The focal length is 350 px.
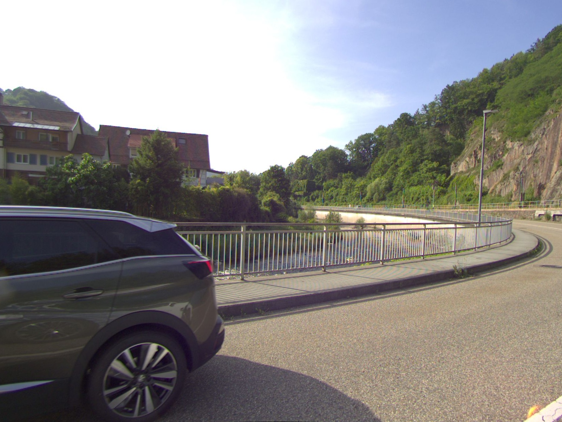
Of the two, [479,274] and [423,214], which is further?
[423,214]

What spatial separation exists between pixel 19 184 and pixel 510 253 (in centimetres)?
4219

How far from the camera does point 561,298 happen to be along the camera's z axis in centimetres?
685

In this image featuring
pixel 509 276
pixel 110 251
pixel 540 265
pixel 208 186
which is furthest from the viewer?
pixel 208 186

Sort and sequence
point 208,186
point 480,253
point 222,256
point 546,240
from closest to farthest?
1. point 222,256
2. point 480,253
3. point 546,240
4. point 208,186

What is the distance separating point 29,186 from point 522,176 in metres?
87.1

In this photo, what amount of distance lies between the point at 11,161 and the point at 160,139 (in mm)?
17919

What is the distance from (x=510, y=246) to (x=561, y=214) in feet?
130

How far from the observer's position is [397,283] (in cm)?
831

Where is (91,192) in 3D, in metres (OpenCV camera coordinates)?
(-20.01, -1.92, 36.55)

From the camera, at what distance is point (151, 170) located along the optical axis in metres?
40.5

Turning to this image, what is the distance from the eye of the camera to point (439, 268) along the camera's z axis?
31.9ft

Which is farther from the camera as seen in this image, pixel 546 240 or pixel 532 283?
pixel 546 240

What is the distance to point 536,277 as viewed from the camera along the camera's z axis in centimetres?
940

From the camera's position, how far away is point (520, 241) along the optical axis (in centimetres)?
1933

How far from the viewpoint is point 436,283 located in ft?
28.4

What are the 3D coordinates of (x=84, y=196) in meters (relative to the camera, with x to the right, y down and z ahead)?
(-25.18, -1.84, 44.22)

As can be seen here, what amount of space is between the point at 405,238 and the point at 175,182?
36.9 metres

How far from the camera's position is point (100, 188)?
36.9 meters

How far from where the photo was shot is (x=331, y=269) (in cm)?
899

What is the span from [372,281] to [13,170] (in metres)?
48.6

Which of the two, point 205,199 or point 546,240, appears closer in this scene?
point 546,240

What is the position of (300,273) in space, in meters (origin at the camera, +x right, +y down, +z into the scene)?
(0.48, 1.44, 8.36)
